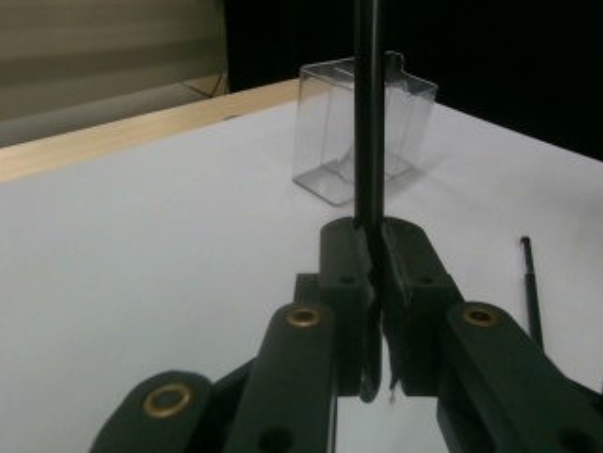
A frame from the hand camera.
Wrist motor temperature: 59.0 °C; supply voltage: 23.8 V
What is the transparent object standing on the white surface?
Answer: A clear plastic container
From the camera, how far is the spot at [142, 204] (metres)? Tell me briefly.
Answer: Somewhere near 0.322 m.
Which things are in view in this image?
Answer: A dark gripper holding a thin black rod, a clear plastic container, and another thin black stick on a white surface are in view.
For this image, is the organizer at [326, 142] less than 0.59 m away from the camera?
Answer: Yes.
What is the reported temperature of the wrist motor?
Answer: 59.0 °C
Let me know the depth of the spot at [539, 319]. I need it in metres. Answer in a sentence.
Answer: Its depth is about 0.256 m.
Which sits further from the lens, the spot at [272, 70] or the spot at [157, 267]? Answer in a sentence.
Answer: The more distant is the spot at [272, 70].
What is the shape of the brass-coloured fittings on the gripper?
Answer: Round, like rings
